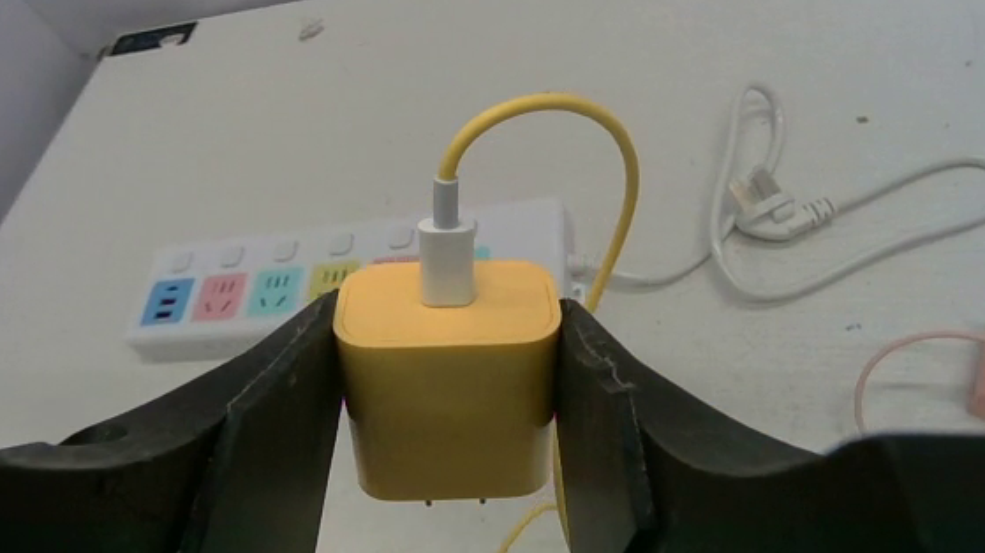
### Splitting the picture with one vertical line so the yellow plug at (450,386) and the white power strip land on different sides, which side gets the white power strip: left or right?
Left

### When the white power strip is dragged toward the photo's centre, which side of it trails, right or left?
Left

